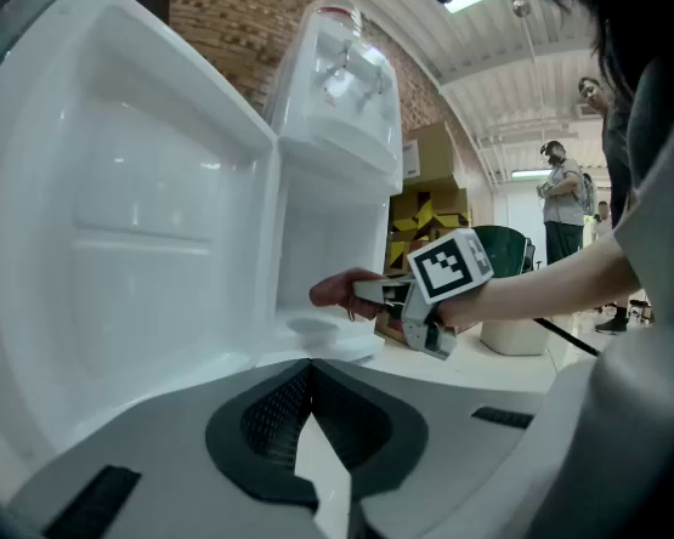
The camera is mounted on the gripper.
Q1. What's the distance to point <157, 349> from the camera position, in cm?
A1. 12.3

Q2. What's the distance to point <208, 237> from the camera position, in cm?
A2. 17.8

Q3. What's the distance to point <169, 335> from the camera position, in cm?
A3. 13.8

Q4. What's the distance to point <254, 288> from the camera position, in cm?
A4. 23.1

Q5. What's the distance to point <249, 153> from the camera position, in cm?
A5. 20.2

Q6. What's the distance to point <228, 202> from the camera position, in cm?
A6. 19.8

